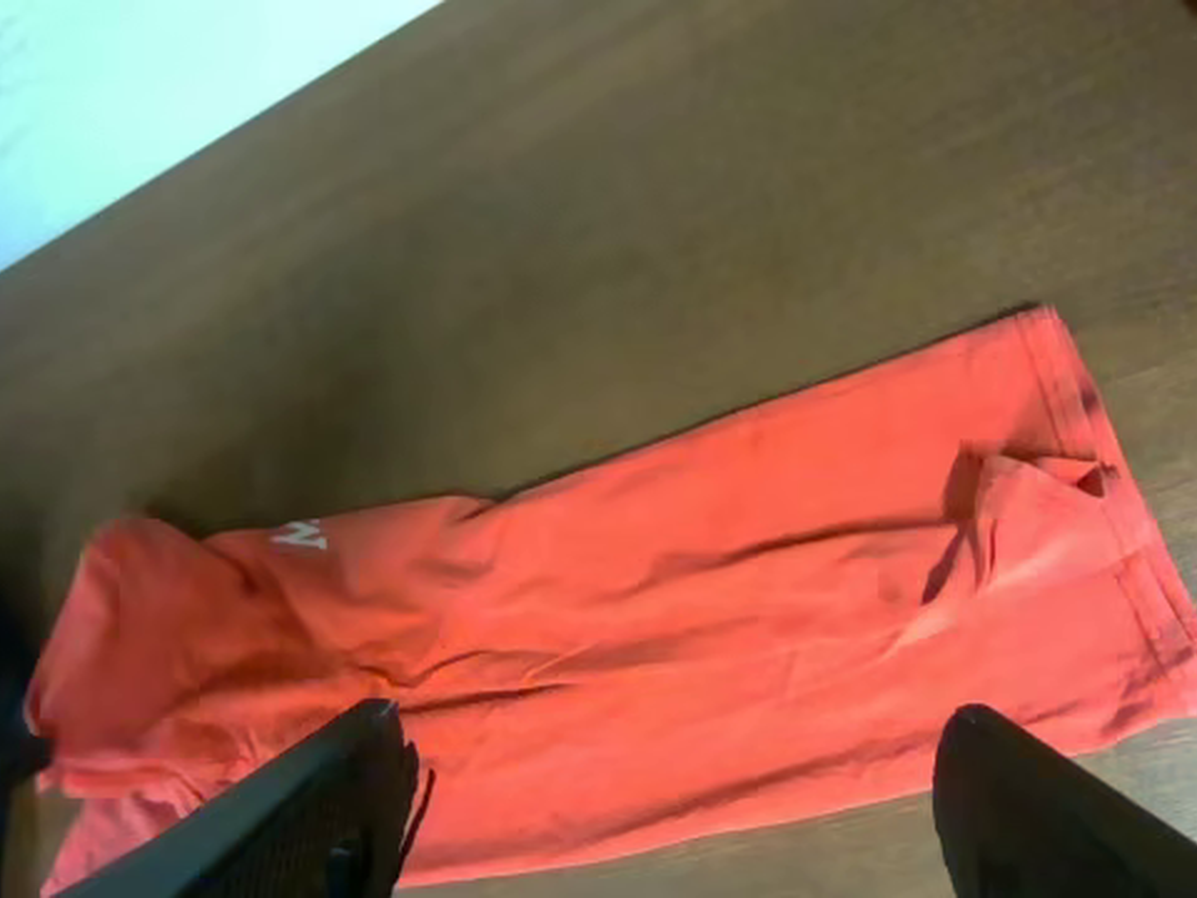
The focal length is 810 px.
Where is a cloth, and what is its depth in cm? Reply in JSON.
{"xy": [682, 639], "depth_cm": 43.8}
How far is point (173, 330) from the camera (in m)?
0.619
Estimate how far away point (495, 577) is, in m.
0.481
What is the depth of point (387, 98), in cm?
59.2
